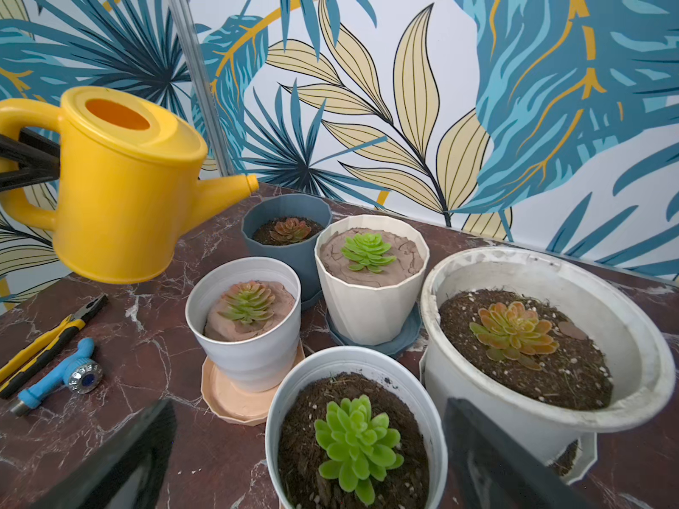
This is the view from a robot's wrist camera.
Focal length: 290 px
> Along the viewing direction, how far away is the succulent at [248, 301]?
It's roughly 315 mm from the lens.
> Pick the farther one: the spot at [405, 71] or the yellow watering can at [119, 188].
That would be the spot at [405, 71].
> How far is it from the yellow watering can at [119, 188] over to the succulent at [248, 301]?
Somewhere around 170 mm.
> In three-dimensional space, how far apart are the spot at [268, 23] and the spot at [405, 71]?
roughly 310 mm
